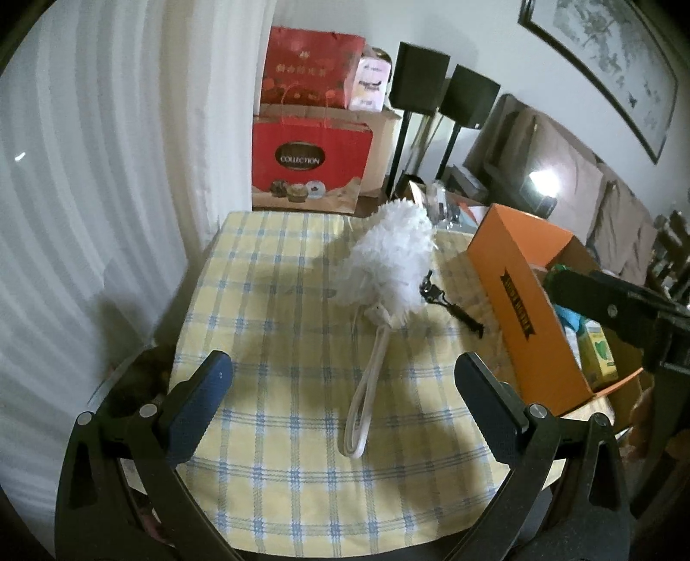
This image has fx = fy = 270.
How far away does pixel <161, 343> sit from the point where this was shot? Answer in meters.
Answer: 0.436
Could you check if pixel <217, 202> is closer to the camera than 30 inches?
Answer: Yes.
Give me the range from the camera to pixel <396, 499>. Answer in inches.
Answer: 6.2
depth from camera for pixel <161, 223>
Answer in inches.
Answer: 12.1
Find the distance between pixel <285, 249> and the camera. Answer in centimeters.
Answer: 32.5
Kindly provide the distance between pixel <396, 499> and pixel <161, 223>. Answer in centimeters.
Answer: 42.2
